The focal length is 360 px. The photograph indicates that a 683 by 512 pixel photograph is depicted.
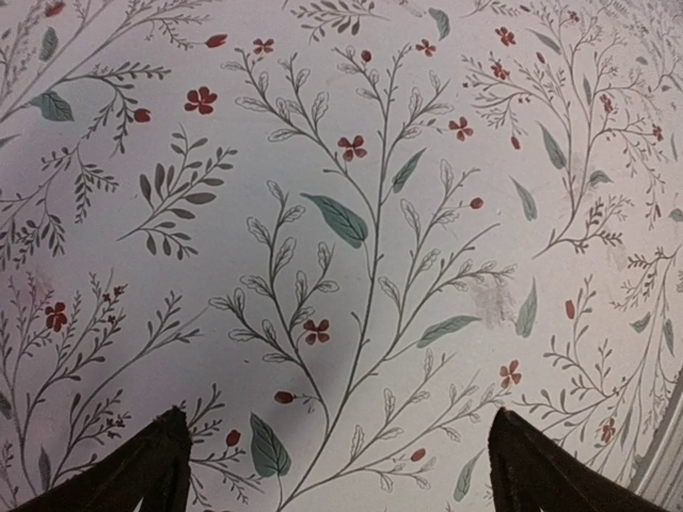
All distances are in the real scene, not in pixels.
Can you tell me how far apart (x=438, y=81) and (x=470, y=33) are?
53 millimetres

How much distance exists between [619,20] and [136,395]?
0.484m

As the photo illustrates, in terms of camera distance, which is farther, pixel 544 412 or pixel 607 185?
pixel 607 185

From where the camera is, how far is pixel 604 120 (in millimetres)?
205

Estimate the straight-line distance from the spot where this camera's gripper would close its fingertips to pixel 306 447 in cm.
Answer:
6.8

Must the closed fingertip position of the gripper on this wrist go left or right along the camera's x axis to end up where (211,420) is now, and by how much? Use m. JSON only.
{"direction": "left", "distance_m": 0.057}

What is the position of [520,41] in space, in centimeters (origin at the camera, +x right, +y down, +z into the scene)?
(12.5, -14.5, 20.0)

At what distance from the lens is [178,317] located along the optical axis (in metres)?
0.147

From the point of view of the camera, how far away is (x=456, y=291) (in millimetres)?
168

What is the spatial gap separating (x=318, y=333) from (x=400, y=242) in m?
0.056

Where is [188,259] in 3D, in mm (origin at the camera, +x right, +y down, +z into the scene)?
(-66, 4, 151)

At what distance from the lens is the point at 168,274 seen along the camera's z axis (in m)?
0.149

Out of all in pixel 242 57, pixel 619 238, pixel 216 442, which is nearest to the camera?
pixel 216 442

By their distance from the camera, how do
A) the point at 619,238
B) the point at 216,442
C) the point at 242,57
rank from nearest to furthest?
the point at 216,442
the point at 242,57
the point at 619,238

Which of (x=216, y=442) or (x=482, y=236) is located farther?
(x=482, y=236)

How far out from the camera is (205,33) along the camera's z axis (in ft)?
0.546

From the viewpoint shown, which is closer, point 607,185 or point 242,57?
point 242,57

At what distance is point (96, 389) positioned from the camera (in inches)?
5.35

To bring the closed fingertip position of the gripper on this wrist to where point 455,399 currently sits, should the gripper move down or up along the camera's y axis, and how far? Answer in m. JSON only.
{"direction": "down", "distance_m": 0.020}

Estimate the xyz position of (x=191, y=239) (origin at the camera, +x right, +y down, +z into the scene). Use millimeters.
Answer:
(-65, -5, 153)

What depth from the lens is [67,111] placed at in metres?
0.149

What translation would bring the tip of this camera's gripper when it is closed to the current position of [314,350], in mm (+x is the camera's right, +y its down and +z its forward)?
(-11, -9, 61)

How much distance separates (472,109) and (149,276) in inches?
7.35

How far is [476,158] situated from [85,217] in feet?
0.657

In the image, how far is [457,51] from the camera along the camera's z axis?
189 mm

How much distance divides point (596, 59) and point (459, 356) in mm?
260

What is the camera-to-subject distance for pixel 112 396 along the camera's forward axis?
137mm
